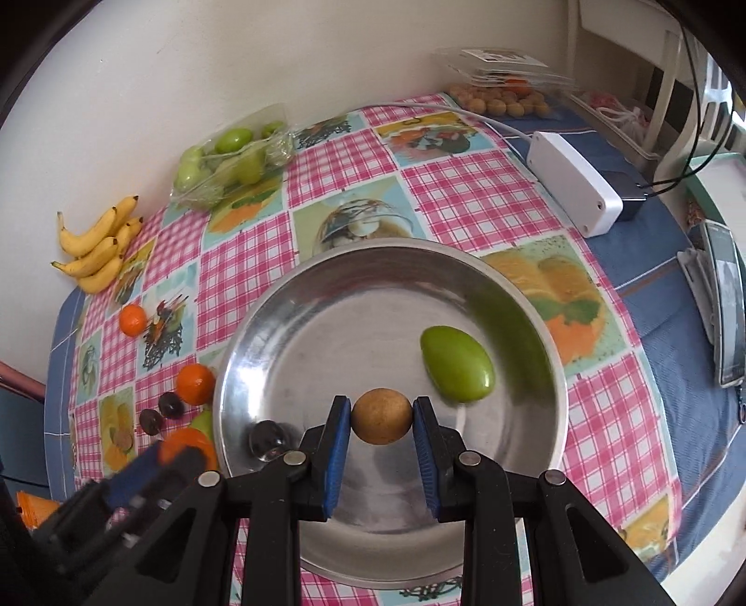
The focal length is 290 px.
If two balls were rolled at equal speed straight from the camera, one to the small green fruit @ (231, 140) and one to the green mango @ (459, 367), which object would be hit later, the green mango or the small green fruit @ (231, 140)?
Answer:
the small green fruit
In image coordinates where y increases downward, which object has the smaller y value: the small green fruit @ (231, 140) or the green mango?
Answer:
the small green fruit
If the picture were rotated 90 degrees clockwise, would the green mango appear above or below the small green fruit @ (231, 140)?
Answer:
below
If someone behind the camera can't find the green mango, should I say check to the left or right of the small green fruit @ (231, 140)?
Answer:
right
Adding atmospheric haze in post, where far objects fade toward gray, which of the small green fruit @ (231, 140) or the green mango would keep more of its original color?
Answer:
the green mango
